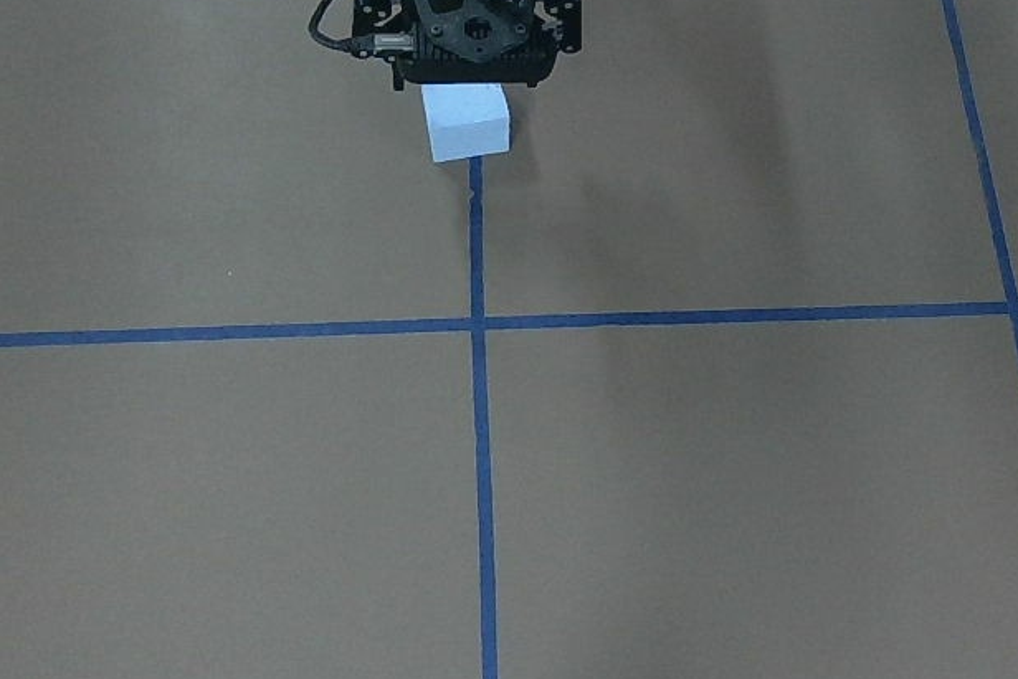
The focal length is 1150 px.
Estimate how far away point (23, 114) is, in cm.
88.3
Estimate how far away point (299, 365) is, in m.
0.81
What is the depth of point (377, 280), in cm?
84.4
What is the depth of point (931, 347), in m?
0.84
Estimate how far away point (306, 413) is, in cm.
80.4
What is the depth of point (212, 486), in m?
0.78
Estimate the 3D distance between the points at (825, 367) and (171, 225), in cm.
49.4
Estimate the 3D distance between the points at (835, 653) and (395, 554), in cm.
29.6
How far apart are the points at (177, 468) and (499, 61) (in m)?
0.38
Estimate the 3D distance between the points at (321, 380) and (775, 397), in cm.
32.3
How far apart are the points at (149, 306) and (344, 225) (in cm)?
14.9
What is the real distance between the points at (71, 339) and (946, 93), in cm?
69.7
